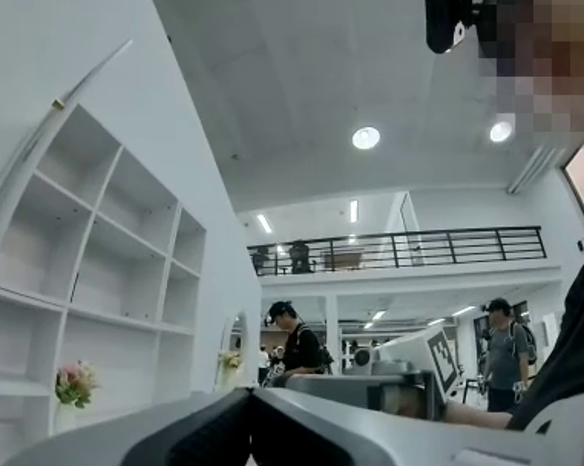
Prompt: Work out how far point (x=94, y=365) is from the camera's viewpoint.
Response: It's about 64.6 cm away.

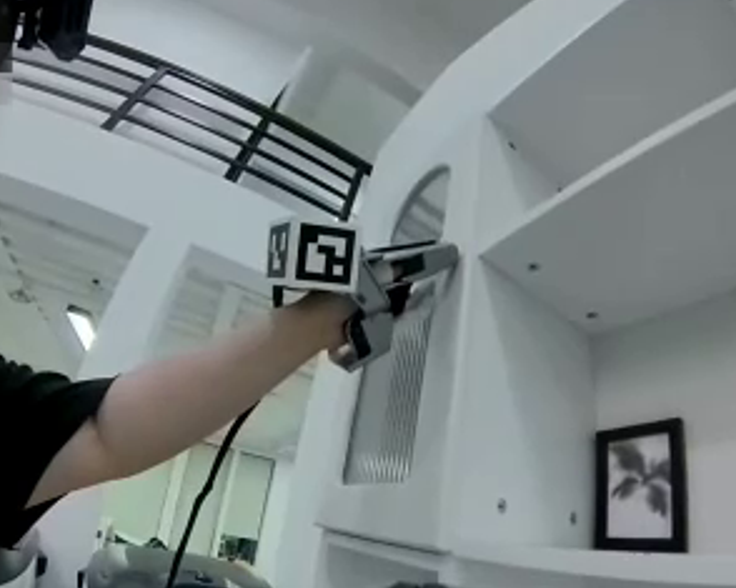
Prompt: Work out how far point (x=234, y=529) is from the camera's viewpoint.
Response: It's about 534.3 cm away.

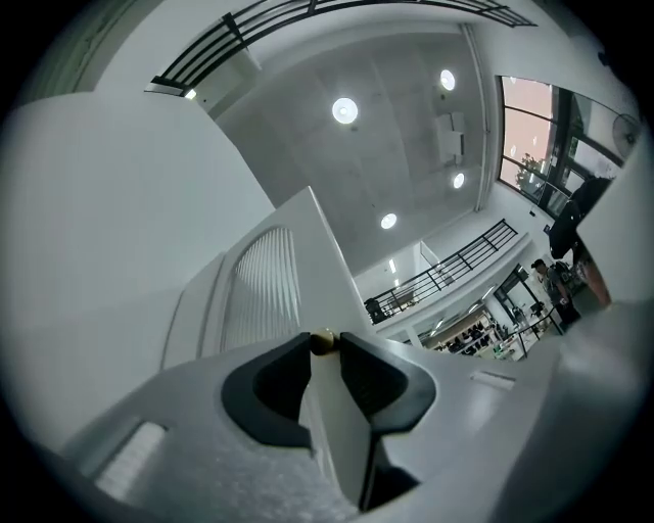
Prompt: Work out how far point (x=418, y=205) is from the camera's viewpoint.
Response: It's about 513.6 cm away.

